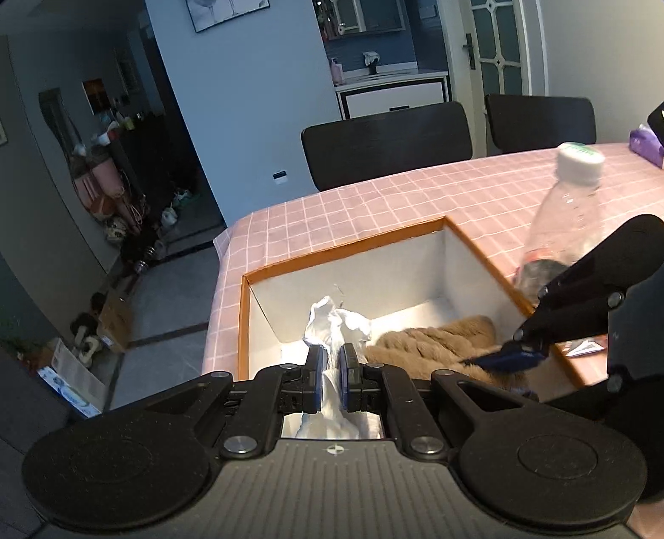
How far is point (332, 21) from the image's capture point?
5.901 ft

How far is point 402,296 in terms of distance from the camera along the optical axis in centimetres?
34.7

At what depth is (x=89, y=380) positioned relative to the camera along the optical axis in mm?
1218

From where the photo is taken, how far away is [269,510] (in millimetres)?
45

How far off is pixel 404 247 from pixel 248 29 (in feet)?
5.791

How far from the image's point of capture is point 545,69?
93.2cm

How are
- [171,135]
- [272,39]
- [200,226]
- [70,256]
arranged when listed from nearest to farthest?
1. [272,39]
2. [70,256]
3. [200,226]
4. [171,135]

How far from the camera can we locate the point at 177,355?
1389 millimetres

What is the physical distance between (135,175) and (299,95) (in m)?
1.699

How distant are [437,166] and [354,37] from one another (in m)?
1.998

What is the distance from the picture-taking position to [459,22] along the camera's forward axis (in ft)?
4.790

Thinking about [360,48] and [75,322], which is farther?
[360,48]

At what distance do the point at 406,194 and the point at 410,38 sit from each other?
2.251m

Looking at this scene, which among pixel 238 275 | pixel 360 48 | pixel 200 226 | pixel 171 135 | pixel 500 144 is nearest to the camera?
pixel 238 275

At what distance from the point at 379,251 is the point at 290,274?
0.090m

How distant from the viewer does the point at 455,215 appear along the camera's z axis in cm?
49.8

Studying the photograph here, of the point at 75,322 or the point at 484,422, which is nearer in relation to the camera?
the point at 484,422

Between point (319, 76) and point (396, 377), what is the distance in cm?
190.7

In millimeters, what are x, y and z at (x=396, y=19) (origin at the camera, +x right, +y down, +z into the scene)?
(483, -1951, 1884)

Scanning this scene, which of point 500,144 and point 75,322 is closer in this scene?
point 500,144

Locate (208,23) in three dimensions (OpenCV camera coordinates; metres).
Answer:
(-0.687, -1.363, 1.275)

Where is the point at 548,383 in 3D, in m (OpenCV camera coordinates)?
(0.140, 0.074, 0.163)

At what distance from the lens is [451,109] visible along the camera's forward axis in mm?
666
